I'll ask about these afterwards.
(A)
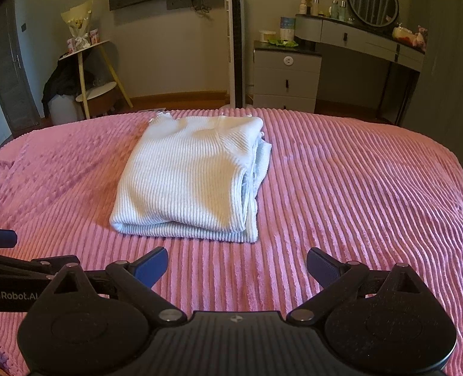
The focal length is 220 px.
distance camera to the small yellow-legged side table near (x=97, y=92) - 1.51 meters.
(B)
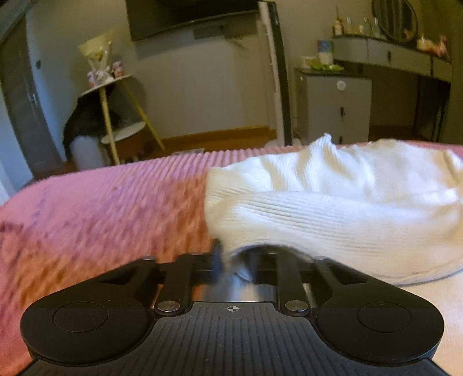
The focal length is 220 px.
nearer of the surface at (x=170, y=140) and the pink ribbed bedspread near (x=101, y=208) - The pink ribbed bedspread near (x=101, y=208).
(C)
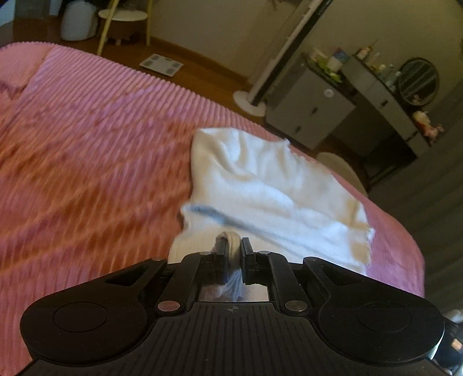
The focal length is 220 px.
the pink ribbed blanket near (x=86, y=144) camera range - 0.25 meters.
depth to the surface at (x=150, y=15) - 1.18 meters.
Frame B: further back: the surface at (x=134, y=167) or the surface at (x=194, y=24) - The surface at (x=194, y=24).
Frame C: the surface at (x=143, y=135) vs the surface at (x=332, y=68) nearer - The surface at (x=143, y=135).
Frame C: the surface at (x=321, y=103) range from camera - 1.17 meters.
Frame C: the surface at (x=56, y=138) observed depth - 0.23 meters.
